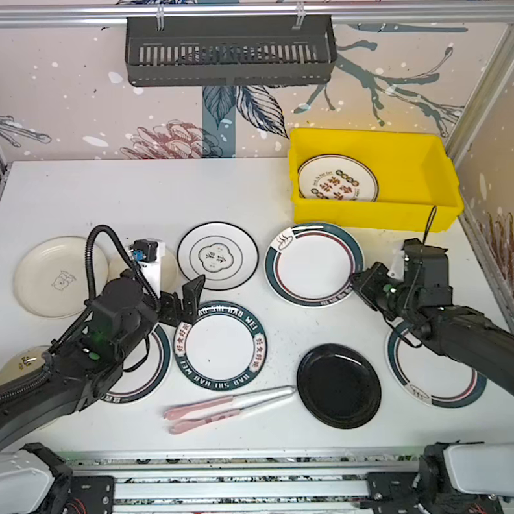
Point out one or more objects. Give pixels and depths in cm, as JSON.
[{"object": "aluminium frame top bar", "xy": [122, 19], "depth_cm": 94.4}, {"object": "black hanging wire basket", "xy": [161, 56], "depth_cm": 96.7}, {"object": "aluminium rail base", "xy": [230, 503], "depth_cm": 75.4}, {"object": "pink white utensil", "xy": [171, 413], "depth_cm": 82.1}]
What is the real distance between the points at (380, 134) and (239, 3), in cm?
51.2
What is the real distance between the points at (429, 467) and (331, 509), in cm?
17.2
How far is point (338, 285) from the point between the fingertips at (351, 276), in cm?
3.2
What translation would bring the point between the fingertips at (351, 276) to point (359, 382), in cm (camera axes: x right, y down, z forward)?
-0.8, 18.4, -6.9
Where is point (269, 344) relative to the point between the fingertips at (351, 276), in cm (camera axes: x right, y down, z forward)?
-16.6, 12.7, -2.7
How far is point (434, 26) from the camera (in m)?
1.016
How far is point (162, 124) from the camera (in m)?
1.222
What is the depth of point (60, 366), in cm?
59.9
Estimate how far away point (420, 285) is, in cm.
71.8
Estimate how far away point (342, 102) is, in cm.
118.0
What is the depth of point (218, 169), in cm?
128.0
